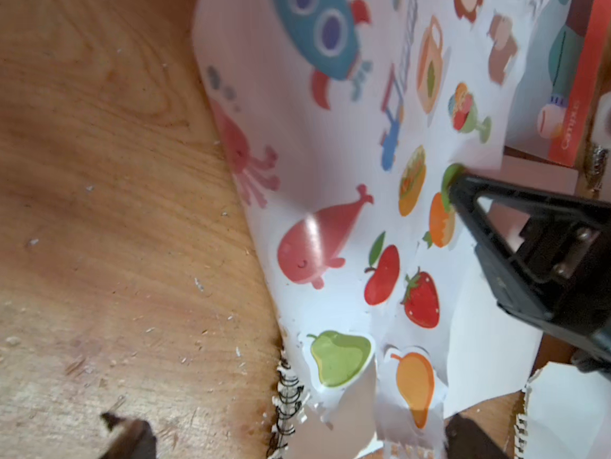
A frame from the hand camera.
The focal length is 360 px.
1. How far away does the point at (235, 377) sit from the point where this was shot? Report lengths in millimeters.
roughly 174 millimetres
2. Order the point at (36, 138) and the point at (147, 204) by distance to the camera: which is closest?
the point at (36, 138)
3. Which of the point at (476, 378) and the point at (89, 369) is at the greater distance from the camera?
the point at (476, 378)
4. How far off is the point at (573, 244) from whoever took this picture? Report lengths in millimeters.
roughly 203 millimetres
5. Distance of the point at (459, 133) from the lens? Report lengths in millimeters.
roughly 213 millimetres
